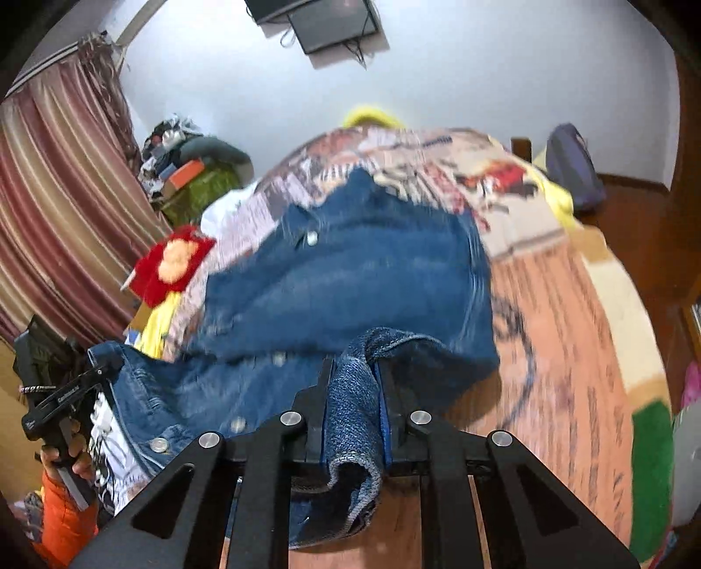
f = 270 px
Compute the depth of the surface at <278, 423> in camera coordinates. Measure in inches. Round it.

3

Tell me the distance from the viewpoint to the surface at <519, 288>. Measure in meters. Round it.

0.27

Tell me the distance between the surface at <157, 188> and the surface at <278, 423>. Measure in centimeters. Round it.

189

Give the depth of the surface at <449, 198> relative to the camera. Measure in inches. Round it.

16

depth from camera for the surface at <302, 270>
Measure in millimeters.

376

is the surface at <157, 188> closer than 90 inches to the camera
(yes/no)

Yes.

